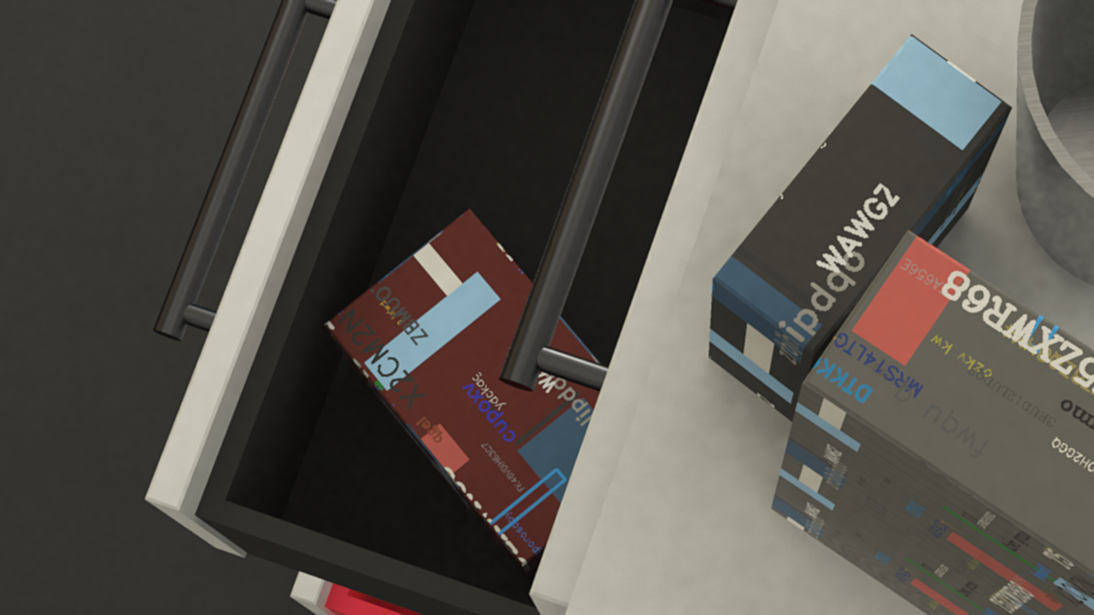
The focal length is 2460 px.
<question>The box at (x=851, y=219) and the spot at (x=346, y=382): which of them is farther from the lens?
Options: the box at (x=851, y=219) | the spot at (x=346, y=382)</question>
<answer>the spot at (x=346, y=382)</answer>
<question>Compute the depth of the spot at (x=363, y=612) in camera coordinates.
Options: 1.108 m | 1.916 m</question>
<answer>1.108 m</answer>
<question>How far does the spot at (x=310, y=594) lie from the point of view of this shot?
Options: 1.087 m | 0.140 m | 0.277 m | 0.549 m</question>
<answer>1.087 m</answer>
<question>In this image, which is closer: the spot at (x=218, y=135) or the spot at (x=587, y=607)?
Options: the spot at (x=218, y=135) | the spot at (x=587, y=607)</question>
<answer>the spot at (x=587, y=607)</answer>
